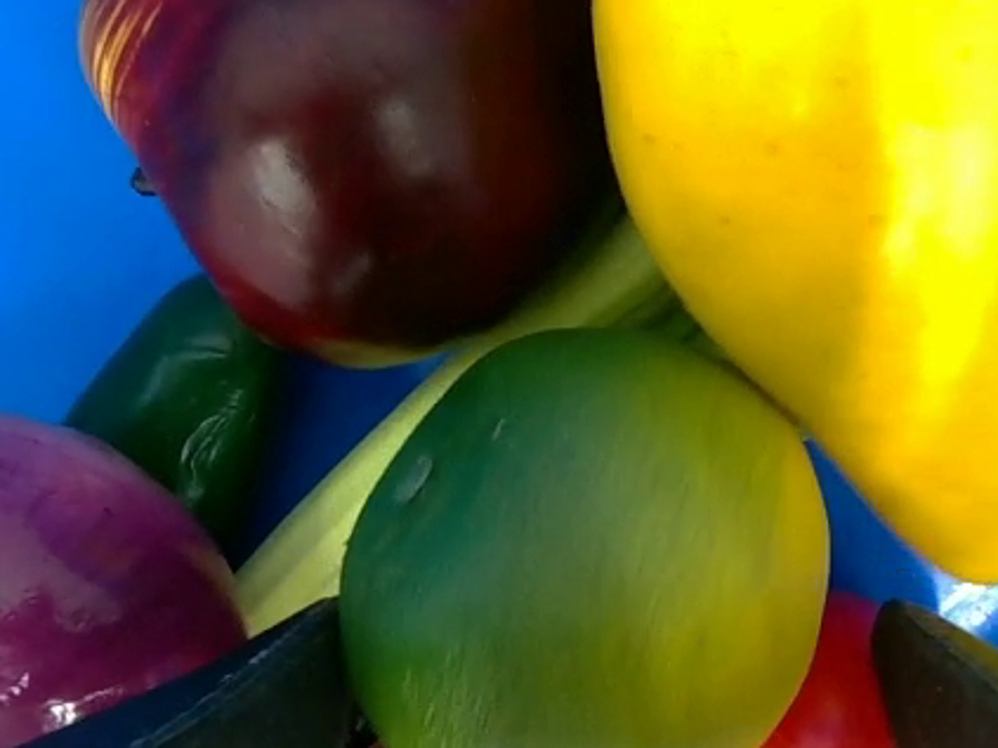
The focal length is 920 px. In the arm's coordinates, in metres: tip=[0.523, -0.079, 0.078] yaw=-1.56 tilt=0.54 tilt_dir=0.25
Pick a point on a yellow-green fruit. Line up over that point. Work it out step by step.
Yellow-green fruit: at (581, 586)
Going straight down, the gripper lands at: (624, 625)
Error right in the image ≈ -0.001 m
Error up in the image ≈ 0.022 m
Image right, in the arm's axes = (cos(yaw), sin(yaw)) = (cos(-1.56), sin(-1.56)) = (0.011, -1.000)
Image up, in the arm's axes = (-sin(yaw), cos(yaw)) = (1.000, 0.011)
Move = error right × image right + error up × image up = -0.001 × (0.011, -1.000) + 0.022 × (1.000, 0.011) = (0.022, 0.001) m
New position = tip + move = (0.523, -0.079) + (0.022, 0.001) = (0.545, -0.078) m
Length of the move = √(0.022² + 0.001²) = 0.022 m
Lined up before moving (within 0.02 m)? 0.022 ≥ 0.02, so no
